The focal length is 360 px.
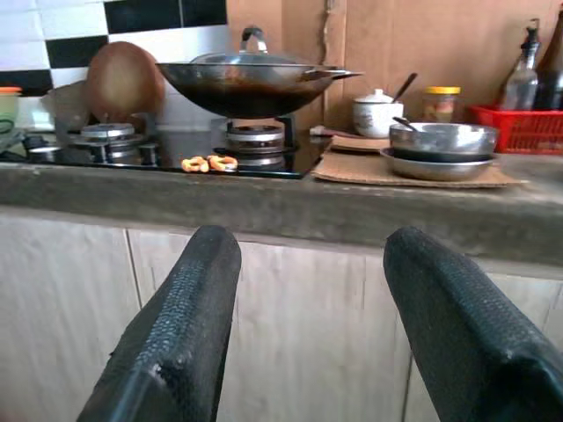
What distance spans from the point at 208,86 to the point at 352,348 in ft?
1.634

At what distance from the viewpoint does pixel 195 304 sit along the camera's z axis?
65 millimetres

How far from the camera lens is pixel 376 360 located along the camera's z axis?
0.546 m

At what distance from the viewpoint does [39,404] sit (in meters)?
0.904

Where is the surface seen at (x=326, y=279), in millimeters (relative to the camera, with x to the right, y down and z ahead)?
(67, 106, 523)

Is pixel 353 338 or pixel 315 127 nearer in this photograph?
pixel 353 338

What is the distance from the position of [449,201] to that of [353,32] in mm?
634

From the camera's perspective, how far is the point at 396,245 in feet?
0.321

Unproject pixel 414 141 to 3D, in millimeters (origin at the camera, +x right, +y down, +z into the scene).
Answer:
(183, -88, 490)

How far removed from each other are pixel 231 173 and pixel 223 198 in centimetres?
4.5

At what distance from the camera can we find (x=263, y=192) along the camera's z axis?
0.504 meters

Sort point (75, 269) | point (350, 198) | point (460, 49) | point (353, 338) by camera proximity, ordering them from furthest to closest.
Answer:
point (460, 49) → point (75, 269) → point (353, 338) → point (350, 198)

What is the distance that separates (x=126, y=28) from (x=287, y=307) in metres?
1.019

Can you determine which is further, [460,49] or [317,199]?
[460,49]

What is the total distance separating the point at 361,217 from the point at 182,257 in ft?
1.362

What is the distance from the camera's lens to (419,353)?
0.269ft

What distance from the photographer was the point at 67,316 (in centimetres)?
74.6

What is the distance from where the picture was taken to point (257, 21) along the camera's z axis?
0.942 meters

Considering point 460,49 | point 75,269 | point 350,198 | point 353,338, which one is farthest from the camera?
point 460,49

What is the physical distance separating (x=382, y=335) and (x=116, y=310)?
0.495 meters

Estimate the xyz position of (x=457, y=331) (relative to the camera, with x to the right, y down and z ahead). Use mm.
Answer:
(32, 23, 65)

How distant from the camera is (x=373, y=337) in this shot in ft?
1.753

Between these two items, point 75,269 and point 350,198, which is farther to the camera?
point 75,269
